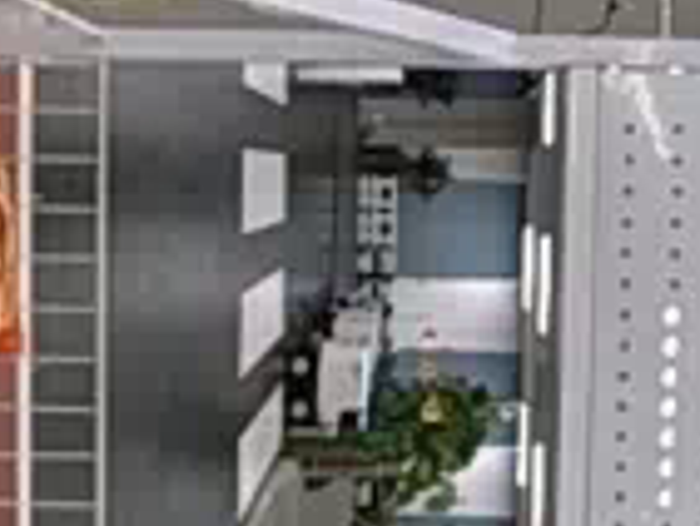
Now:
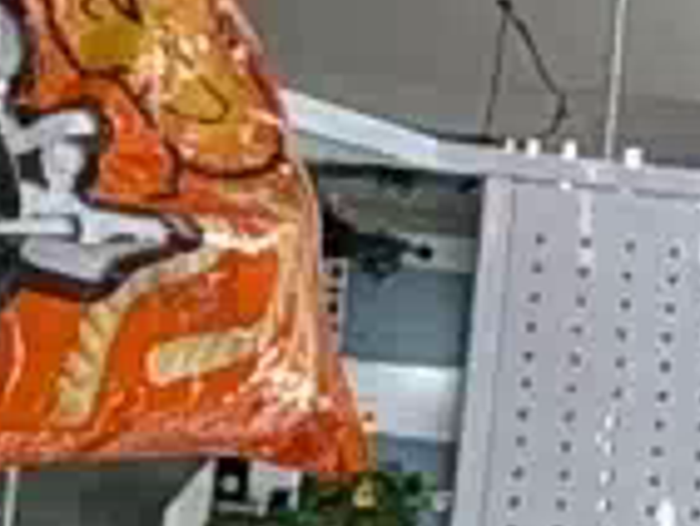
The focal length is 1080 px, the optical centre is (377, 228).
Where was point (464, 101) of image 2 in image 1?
[512, 3]
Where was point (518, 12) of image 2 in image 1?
out of view
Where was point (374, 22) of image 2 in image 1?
out of view
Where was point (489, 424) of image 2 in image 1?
[589, 328]
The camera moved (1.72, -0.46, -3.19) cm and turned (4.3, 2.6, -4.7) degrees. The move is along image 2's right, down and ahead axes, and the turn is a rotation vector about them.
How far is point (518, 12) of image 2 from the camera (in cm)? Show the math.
Match in image 1: out of view, so can't triangulate
Depth by eye ≈ 221.7 cm
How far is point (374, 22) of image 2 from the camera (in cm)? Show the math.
Match in image 1: out of view, so can't triangulate
Depth by eye ≈ 222.0 cm
